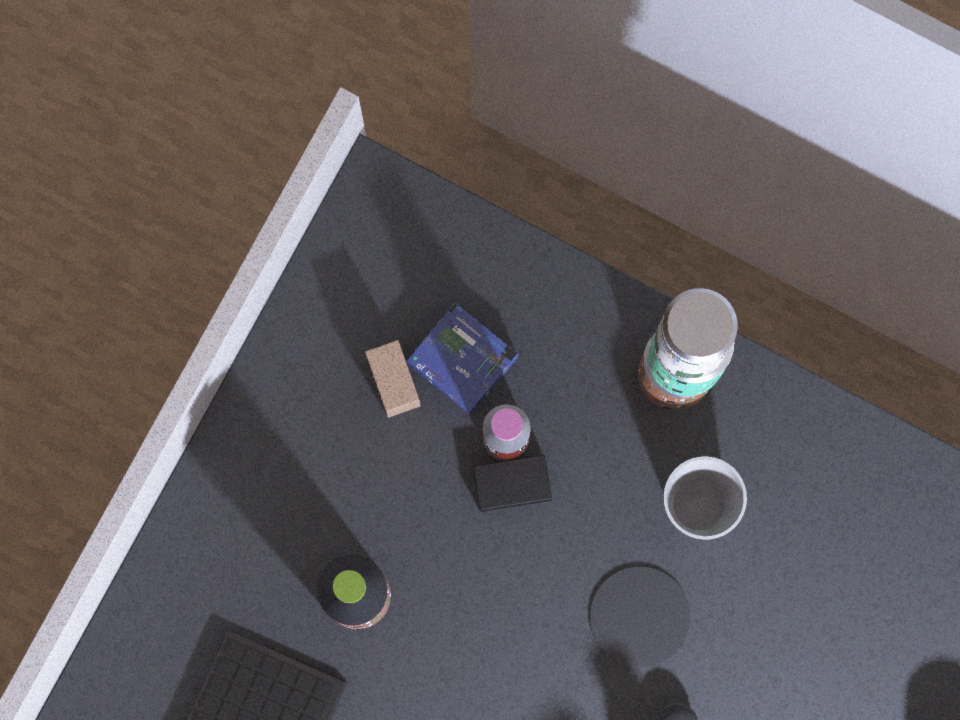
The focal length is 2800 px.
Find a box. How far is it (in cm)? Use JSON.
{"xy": [512, 483], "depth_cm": 277.2}
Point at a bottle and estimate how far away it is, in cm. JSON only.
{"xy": [506, 432], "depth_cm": 268.0}
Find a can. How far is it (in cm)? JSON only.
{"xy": [695, 333], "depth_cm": 247.2}
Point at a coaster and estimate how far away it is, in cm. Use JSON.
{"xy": [640, 616], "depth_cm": 277.5}
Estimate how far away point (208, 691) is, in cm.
275.6
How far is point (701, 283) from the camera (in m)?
3.775
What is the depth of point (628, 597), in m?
2.778
